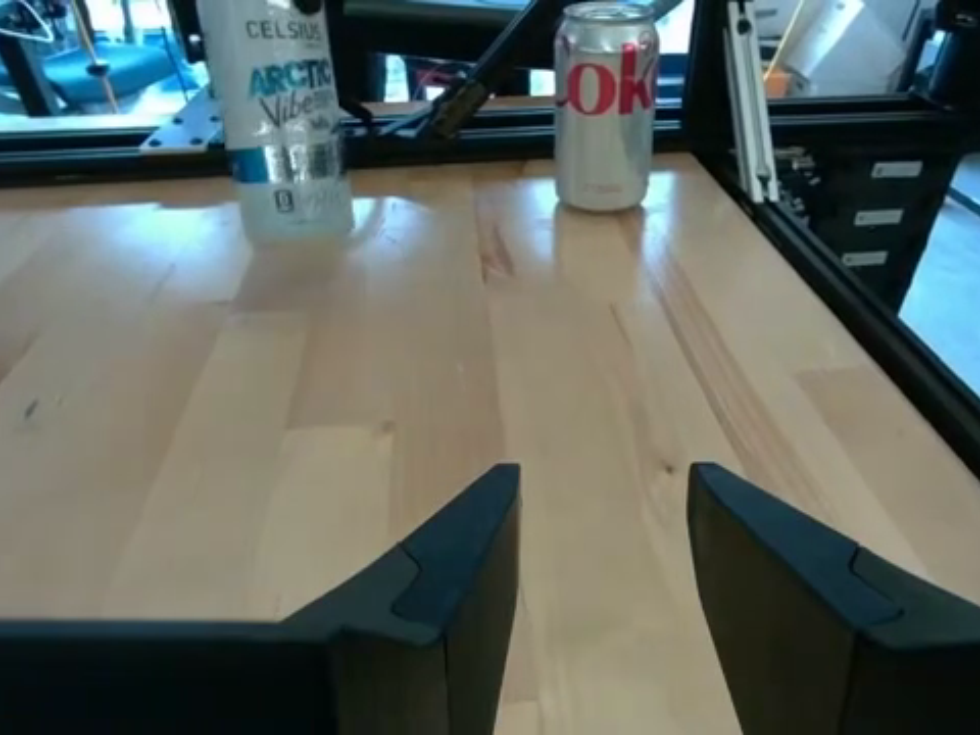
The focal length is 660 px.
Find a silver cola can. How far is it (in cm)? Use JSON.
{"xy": [609, 103], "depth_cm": 40.3}
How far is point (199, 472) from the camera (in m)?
0.27
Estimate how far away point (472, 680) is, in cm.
6.9
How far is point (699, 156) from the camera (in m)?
0.55
